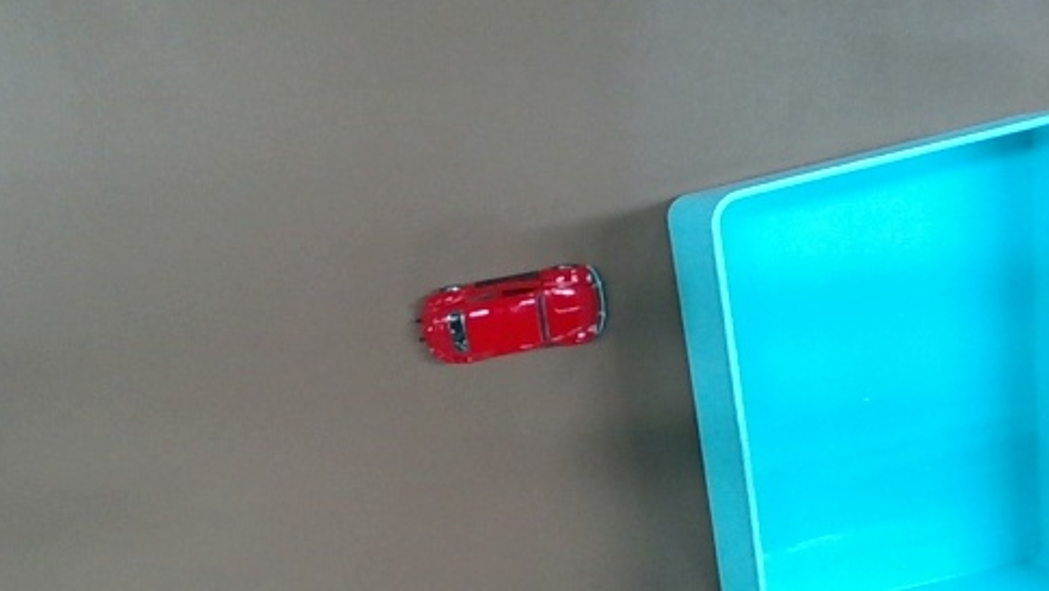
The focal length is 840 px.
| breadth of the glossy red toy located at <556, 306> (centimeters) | 4.4 |
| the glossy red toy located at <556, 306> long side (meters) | 0.112 |
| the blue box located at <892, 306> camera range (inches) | 20.6 |
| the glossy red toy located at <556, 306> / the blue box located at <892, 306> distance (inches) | 8.6 |
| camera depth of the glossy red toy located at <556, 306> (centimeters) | 49.4 |
